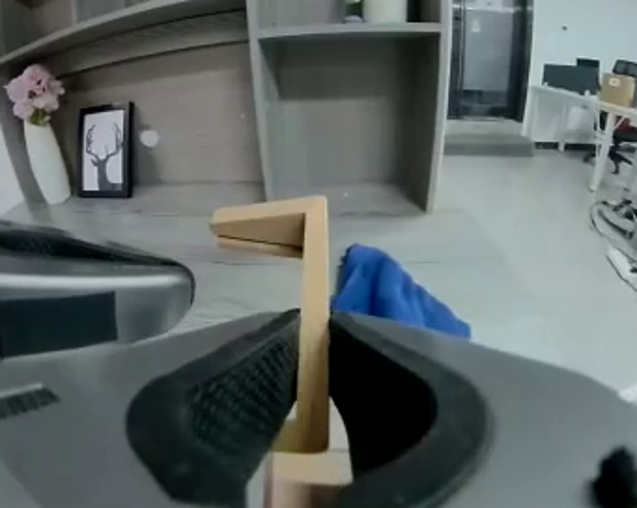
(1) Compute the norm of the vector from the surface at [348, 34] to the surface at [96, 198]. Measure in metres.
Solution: 0.606 m.
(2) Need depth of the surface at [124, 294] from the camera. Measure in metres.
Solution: 0.089 m.
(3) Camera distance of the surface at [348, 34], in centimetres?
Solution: 29.9 cm.
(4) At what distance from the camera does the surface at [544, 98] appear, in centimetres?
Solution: 226.7 cm.
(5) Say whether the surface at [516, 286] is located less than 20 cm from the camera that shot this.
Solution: No.
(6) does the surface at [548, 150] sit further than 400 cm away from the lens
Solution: No.
